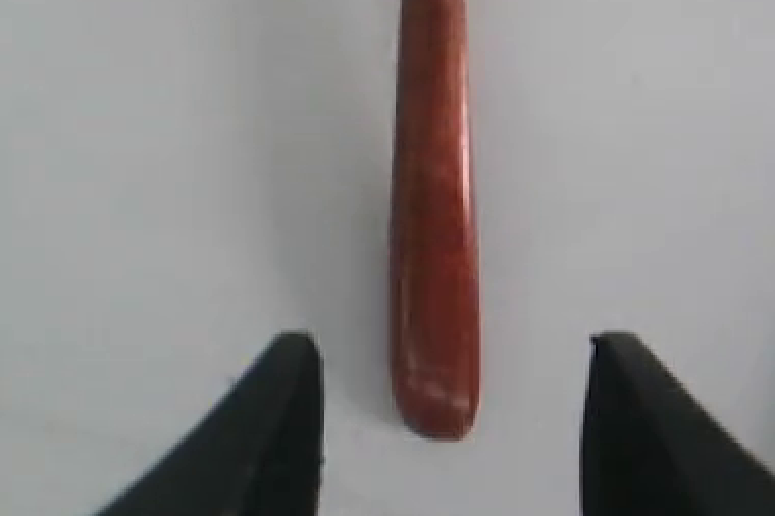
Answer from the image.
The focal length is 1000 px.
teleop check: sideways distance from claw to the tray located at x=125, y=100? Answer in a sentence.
The left-right offset of the tray located at x=125, y=100 with respect to the end effector is 5.5 centimeters left.
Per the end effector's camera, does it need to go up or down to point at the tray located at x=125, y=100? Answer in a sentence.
Judging by the wrist camera, the tool tip reaches alignment with the tray located at x=125, y=100 by moving up.
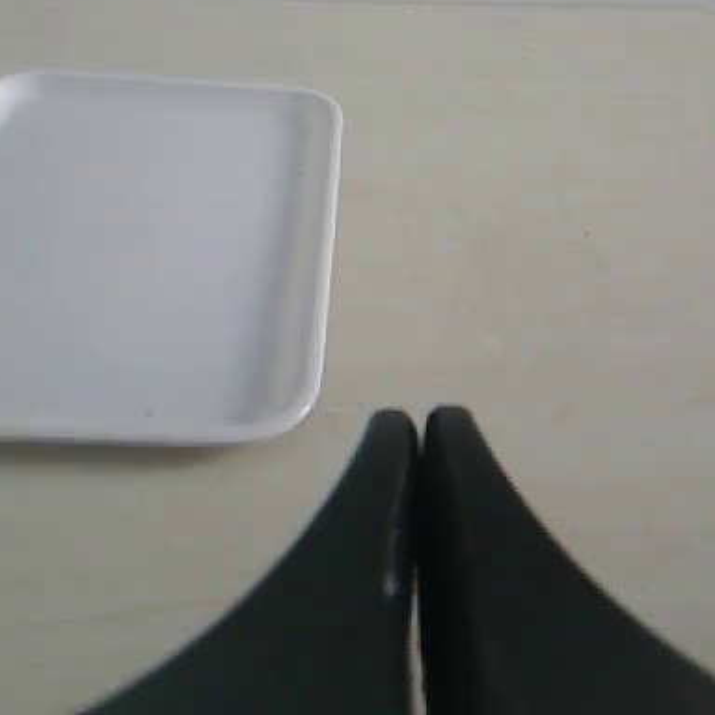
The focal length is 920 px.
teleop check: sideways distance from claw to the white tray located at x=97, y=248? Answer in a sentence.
The left-right offset of the white tray located at x=97, y=248 with respect to the end effector is 14.6 centimeters left.
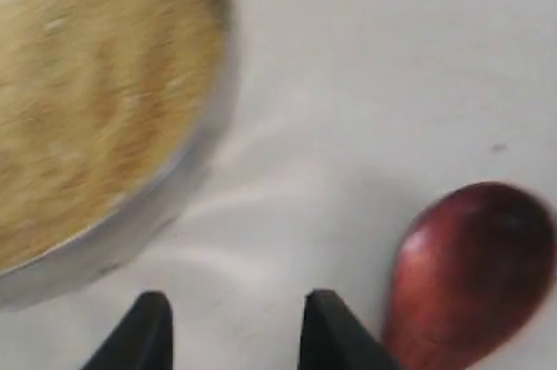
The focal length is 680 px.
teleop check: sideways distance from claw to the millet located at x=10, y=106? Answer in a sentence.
The left-right offset of the millet located at x=10, y=106 with respect to the end effector is 7.5 centimeters left.
